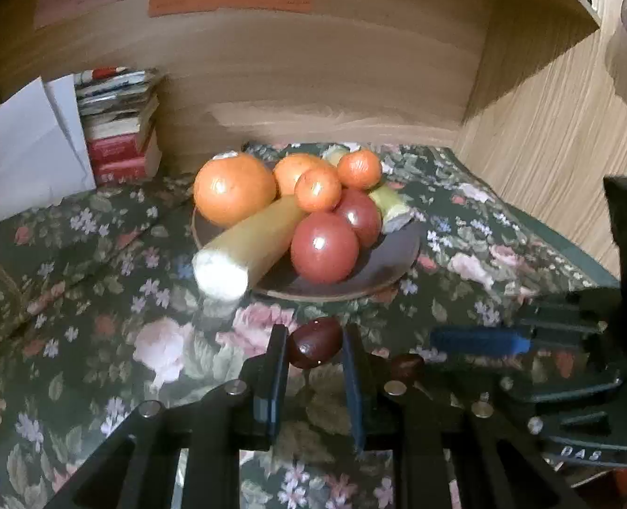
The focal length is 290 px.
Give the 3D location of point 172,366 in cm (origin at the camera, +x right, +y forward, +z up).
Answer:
(-8.3, 14.5, -6.5)

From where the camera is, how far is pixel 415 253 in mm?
218

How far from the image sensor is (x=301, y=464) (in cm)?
11.0

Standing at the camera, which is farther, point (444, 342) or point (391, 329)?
point (391, 329)

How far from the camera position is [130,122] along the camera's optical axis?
22.5 centimetres

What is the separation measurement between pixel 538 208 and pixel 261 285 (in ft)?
1.365

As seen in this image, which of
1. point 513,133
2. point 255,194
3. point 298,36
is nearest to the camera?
point 255,194

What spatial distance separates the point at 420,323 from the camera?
0.625ft

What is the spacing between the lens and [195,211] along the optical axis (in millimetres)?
226

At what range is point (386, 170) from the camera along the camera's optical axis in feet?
1.287

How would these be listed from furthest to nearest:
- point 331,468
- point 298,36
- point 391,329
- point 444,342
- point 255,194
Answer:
point 298,36, point 255,194, point 391,329, point 444,342, point 331,468

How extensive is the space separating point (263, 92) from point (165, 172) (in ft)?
0.544

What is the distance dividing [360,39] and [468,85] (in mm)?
230

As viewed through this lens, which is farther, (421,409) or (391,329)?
(391,329)

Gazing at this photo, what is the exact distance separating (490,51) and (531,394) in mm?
526

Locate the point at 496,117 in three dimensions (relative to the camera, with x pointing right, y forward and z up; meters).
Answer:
(0.307, 0.371, 0.234)

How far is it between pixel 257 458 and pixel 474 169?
20.87 inches

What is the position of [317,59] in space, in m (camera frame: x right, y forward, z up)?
(0.005, 0.326, 0.266)

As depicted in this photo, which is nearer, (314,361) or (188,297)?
(314,361)

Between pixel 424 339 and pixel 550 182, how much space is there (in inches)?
13.32

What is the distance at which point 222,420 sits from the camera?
6.5 cm

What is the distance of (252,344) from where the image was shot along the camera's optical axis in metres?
0.166

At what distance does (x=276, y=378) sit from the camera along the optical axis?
85 millimetres
